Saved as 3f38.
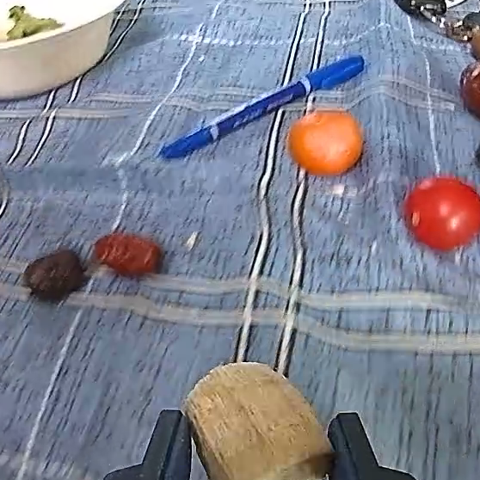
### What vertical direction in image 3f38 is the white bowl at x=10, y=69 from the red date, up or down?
up

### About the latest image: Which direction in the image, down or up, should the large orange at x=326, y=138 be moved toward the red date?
down

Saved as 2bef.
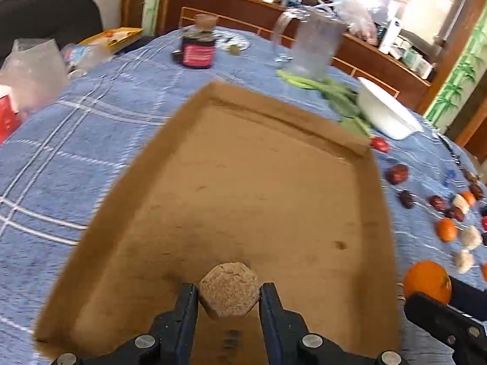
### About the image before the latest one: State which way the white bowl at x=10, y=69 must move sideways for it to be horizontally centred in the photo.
right

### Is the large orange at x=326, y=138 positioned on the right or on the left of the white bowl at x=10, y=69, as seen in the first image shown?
right

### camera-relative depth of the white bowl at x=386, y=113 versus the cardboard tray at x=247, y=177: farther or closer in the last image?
farther

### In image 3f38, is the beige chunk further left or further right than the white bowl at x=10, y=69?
right

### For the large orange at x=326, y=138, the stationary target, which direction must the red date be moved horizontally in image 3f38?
right

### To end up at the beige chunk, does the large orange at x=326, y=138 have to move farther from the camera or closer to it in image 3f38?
closer

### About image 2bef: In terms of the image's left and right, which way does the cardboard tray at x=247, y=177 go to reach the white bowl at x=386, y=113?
right

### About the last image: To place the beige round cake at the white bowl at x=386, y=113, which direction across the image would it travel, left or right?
right

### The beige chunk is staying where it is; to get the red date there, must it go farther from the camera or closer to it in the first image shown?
closer

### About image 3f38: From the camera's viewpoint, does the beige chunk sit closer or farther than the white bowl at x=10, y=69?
closer

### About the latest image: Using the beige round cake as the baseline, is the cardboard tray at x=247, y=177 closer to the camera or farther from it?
farther

